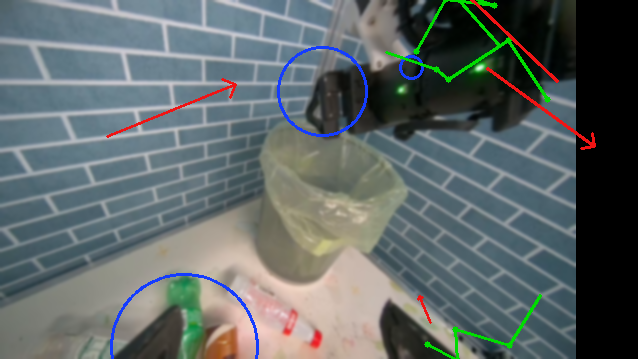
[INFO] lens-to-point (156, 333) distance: 7.4 cm
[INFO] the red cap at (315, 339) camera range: 40.6 cm
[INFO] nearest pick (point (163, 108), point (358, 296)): point (163, 108)
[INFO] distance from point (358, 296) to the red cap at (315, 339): 17.6 cm
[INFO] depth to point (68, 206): 36.8 cm
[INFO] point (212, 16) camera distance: 35.3 cm
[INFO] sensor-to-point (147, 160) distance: 41.5 cm
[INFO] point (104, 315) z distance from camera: 38.1 cm
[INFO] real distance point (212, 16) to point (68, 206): 41.0 cm
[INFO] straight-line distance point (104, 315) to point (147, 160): 28.9 cm
